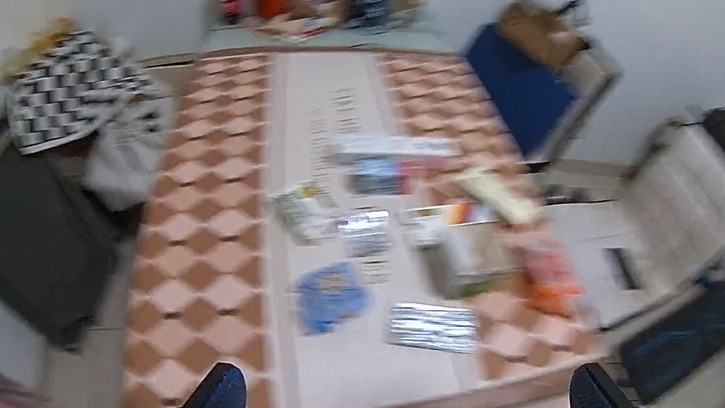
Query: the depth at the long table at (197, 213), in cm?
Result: about 57.4 centimetres
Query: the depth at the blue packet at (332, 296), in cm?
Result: about 53.1 centimetres
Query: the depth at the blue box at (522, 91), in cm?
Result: about 117.1 centimetres
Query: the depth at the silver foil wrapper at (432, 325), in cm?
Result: about 53.0 centimetres
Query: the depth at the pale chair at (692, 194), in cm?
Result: about 95.3 centimetres
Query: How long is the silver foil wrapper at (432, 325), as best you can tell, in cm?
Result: about 11.9 centimetres
